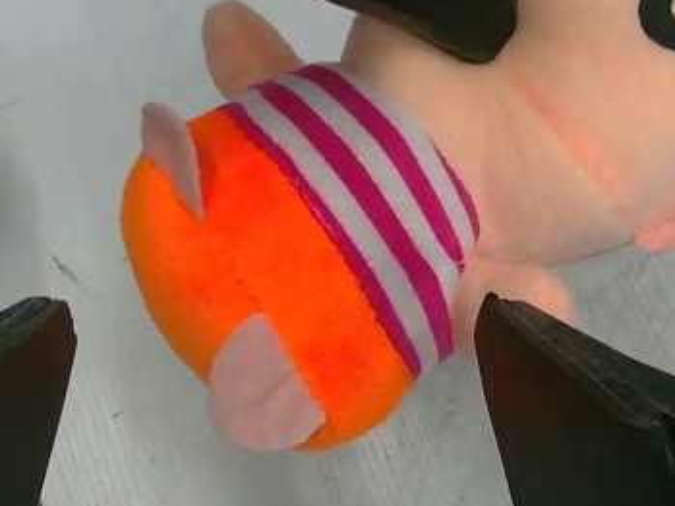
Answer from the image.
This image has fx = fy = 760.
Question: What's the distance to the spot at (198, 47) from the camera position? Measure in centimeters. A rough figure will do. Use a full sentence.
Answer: From the viewpoint of this photo, the spot at (198, 47) is 39 cm away.

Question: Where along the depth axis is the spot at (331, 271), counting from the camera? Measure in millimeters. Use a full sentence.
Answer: The spot at (331, 271) sits 162 mm from the camera.

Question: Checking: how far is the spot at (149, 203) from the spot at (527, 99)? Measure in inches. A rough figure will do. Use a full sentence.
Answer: Between the spot at (149, 203) and the spot at (527, 99), the distance is 4 in.

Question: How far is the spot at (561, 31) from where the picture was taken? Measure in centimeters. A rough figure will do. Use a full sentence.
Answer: Seen from the camera, the spot at (561, 31) lies at a depth of 17 cm.

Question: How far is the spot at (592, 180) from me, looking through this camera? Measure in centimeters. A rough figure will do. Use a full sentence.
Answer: Measured from the camera, the spot at (592, 180) is 18 cm away.

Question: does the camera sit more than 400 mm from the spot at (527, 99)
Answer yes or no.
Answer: no

